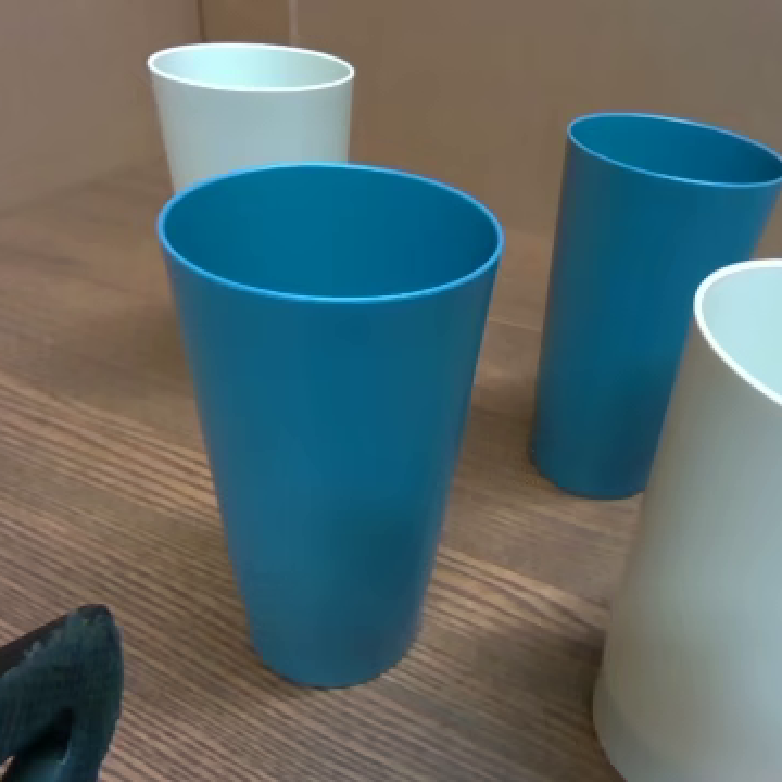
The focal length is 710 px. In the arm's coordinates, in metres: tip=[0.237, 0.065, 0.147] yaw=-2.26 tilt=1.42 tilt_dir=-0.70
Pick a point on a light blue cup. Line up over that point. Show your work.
Light blue cup: at (333, 257)
Where the gripper would land: below the picture
Offset right in the picture ~ -0.045 m
Offset up in the picture ~ 0.161 m
Picture right, in the arm's axes = (cos(yaw), sin(yaw)) = (cos(-2.26), sin(-2.26)) = (-0.636, -0.772)
Picture up, in the arm's axes = (-sin(yaw), cos(yaw)) = (0.772, -0.636)
Move = offset right * picture right + offset up * picture up = -0.045 * (-0.636, -0.772) + 0.161 * (0.772, -0.636) = (0.153, -0.068) m
Target = tip + move = (0.237, 0.065) + (0.153, -0.068) = (0.390, -0.003) m
Length of the move = sqrt(0.153**2 + (-0.068)**2) = 0.167 m
Lined up before moving (within 0.02 m)? 0.167 >= 0.02, so no
